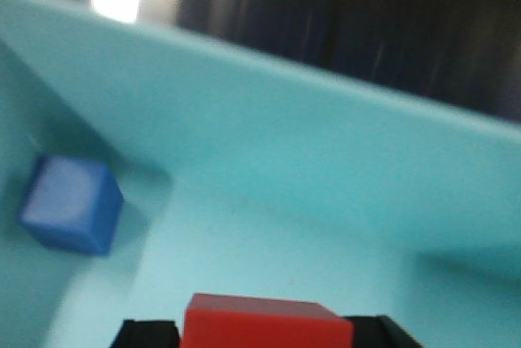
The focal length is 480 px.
<question>Not the length, the width: how wide is the small blue cube?</question>
<answer>4.5 centimetres</answer>
<question>Distance of the small blue cube at column 73, row 198 relative to the pale turquoise plastic tub at column 276, row 178?</question>
<answer>9.6 centimetres</answer>
